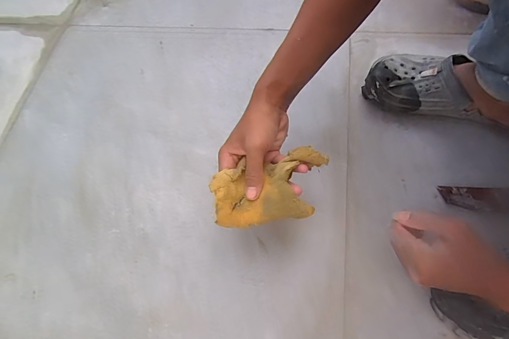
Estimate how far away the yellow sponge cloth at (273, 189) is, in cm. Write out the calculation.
Endpoints: (209, 183), (329, 161)
True size: about 14.4 cm
Size in the image = sqrt((329 - 209)^2 + (183 - 161)^2) = 122 px
Focal length: about 310 px
Distance = focal length * true size / size in the image = 310 * 14.4 / 122 = 36.6 cm
